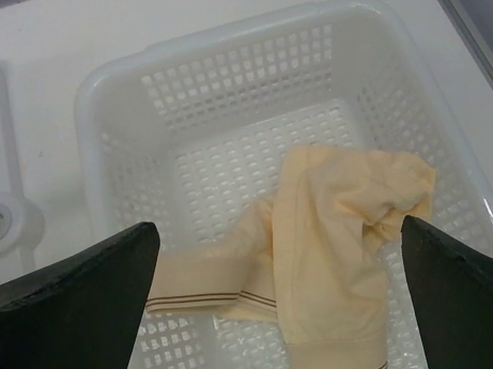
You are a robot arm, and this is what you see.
1. How far does the hand have to reach forward to get level with the white basket located at 237,28? Give it in mm. A rough figure will do. Just the number.
222
2. How much left-right adjustment before the fingers are lined up with the white basket located at 237,28? Give it in mm. A rough figure will do. Just the number. Count right as positive.
-37
3. What's the distance between the gripper's fingertips and the cream briefs located at 334,236? Give it in mm. A rough figure will do. Just the number.
182
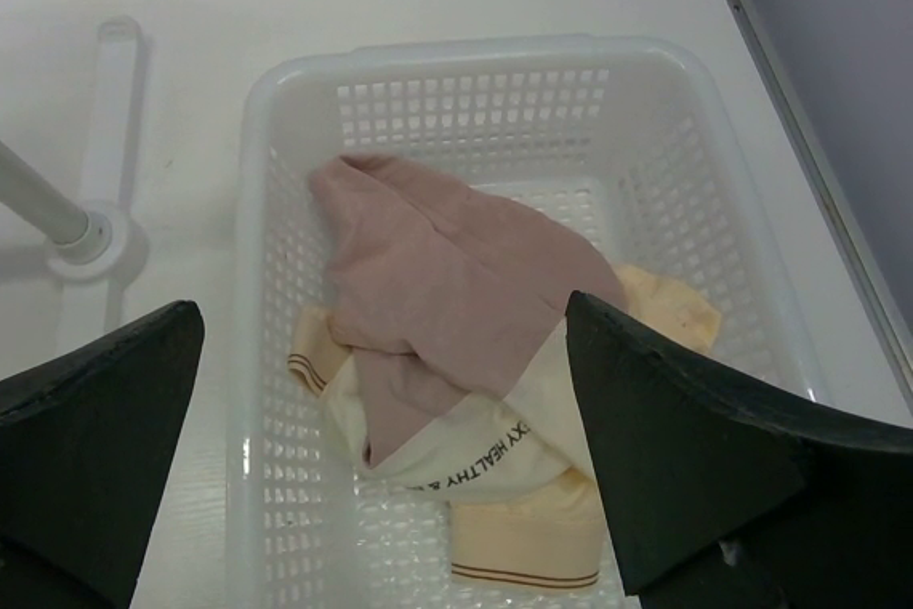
4. How far does the hand have to reach forward to get level with the dusty pink brief located at 433,274? Give it in mm. A rough figure will do. Just the number.
139
5. How much left-right adjustment before the fingers are lined up with the dusty pink brief located at 433,274? Give it in mm. A rough figure will do. Just the number. Use signs: + is right.
23
6. What's the distance between the gripper's fingertips and the cream brief located at 521,539? Give it in mm. A rough figure will do. Just the number.
231
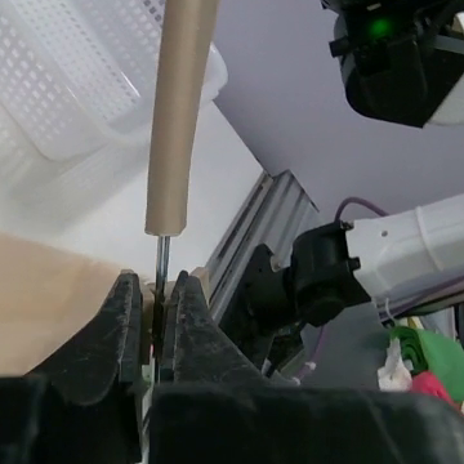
7. How far does the hand have to reach forward to get level with the white basket located at 40,53? Give it in mm. A rough figure will do. Just the number.
248
8. How much left-right adjustment before the fingers are lined up with the white basket located at 40,53? Give it in mm. A rough figure will do. Just the number. Count right as positive.
-94
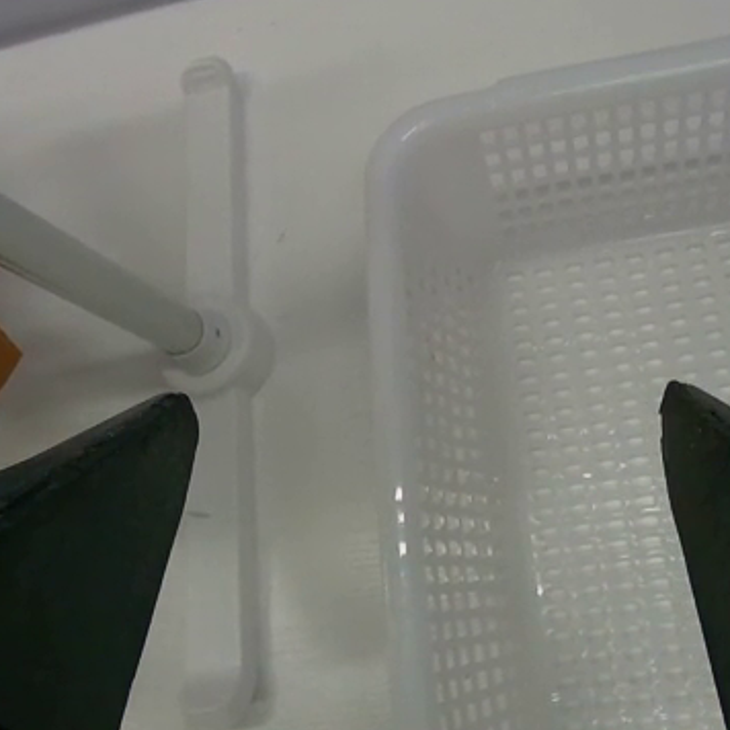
9. How far does the hand have to reach forward to get level with the basket located at 409,154? Give it in mm. A rough figure will do. Just the number.
197
10. How much left-right adjustment before the fingers are lined up with the basket located at 409,154? Give it in mm. A rough figure will do. Just the number. Use signs: + is right.
-13
